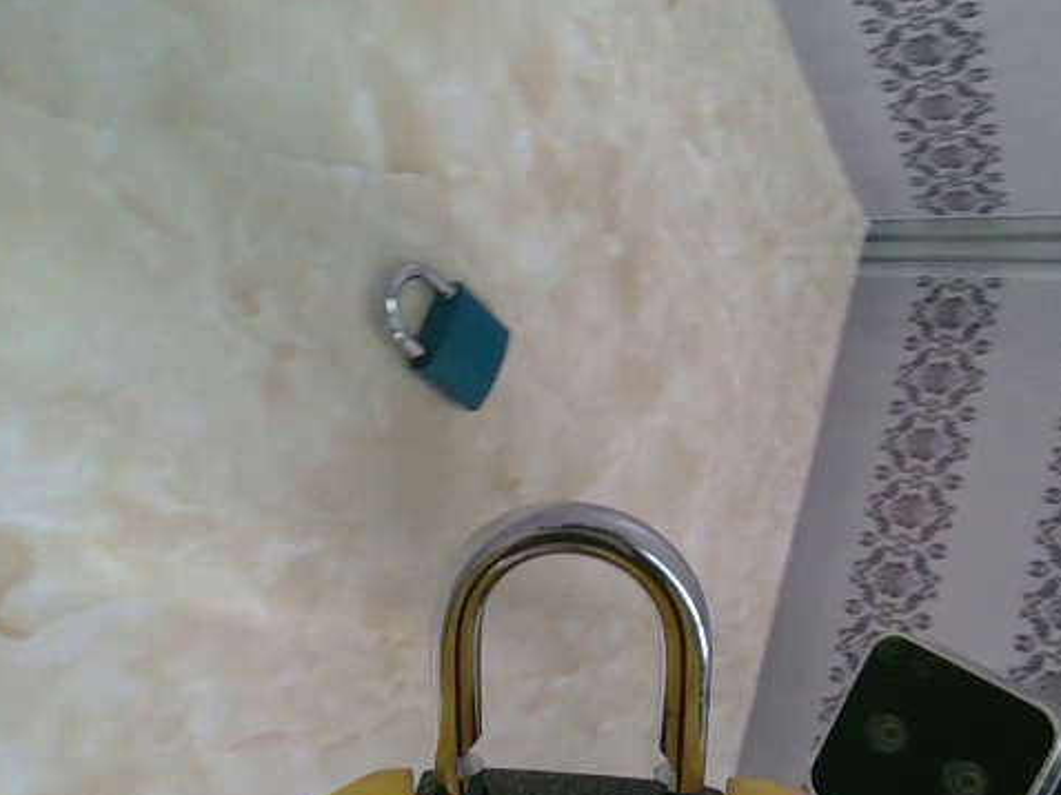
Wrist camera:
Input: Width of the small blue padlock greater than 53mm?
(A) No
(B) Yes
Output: A
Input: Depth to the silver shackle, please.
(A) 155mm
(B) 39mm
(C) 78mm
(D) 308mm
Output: C
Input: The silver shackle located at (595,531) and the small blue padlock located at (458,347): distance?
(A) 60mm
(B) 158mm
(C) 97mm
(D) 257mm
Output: D
